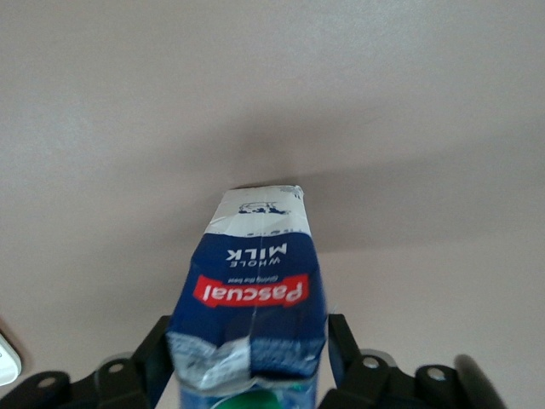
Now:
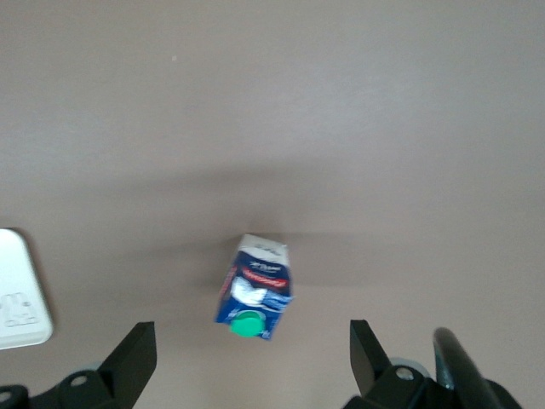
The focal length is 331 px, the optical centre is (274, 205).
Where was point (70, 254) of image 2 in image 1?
out of view
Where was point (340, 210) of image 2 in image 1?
[389, 105]
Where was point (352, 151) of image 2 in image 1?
out of view
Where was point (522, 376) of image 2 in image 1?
out of view
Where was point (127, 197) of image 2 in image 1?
[36, 167]
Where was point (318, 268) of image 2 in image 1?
[368, 220]
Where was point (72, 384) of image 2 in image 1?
on the gripper
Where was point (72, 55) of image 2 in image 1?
out of view
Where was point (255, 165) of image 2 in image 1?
[213, 57]
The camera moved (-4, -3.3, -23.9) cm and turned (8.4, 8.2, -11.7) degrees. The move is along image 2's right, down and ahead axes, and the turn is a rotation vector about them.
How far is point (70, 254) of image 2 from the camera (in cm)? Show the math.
Match in image 1: out of view, so can't triangulate
Estimated depth ≈ 57.1 cm
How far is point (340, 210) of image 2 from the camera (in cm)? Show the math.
Match in image 1: (389, 105)
Lens distortion: small
Without the rotation = (389, 105) rotated by (-8.4, -8.2, 11.7) degrees = (348, 177)
Shift in y = 177 − 210 = -33 px
Pixels from centre = 177 − 205 = -28 px
Depth = (focal length × move down − pixels from centre × move ahead) ÷ shift = (331 × (-3.3) − (-28) × (-23.9)) ÷ (-33) = (-1092.3 − 669.2) ÷ (-33) = -1761.5 ÷ (-33) = 53.4 cm
